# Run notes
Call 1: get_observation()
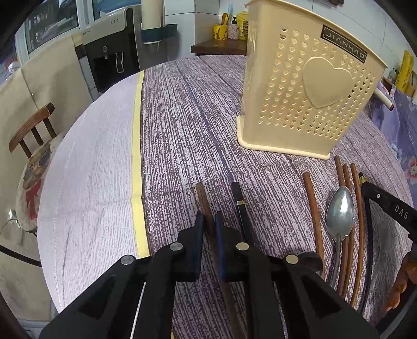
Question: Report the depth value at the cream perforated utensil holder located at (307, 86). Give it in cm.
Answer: 9.9

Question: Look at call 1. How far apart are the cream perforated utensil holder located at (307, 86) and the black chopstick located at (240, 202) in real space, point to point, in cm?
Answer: 11.6

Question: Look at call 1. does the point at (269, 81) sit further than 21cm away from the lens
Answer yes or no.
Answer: No.

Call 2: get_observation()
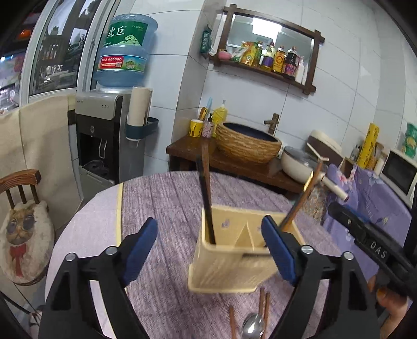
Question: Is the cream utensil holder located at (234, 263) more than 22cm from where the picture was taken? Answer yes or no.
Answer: No.

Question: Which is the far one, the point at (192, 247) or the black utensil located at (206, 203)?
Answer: point at (192, 247)

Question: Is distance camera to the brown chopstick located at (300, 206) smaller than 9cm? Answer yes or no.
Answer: No.

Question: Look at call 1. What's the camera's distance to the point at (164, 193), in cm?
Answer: 13.9

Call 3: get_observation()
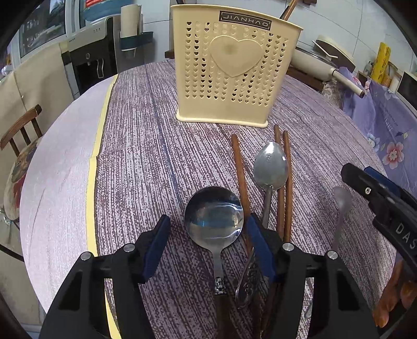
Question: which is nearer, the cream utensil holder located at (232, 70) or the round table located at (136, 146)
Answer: cream utensil holder

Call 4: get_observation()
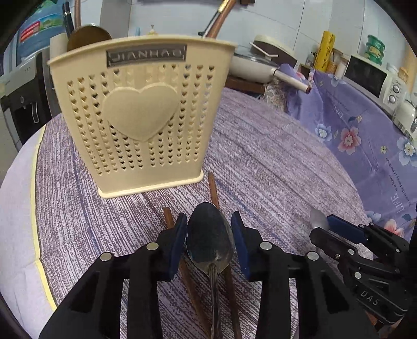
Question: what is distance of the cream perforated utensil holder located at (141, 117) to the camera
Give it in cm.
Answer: 10.6

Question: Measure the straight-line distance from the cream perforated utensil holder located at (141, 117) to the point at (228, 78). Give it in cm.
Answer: 64.9

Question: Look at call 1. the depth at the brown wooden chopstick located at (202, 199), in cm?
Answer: 13.7

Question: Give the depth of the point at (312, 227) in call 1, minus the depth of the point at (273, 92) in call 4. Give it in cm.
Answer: -53.1

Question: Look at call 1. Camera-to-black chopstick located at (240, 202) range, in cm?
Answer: 13.3

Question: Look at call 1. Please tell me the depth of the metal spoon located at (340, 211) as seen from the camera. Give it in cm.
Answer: 11.4

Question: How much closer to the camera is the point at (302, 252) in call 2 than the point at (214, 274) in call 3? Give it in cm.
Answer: 3.2

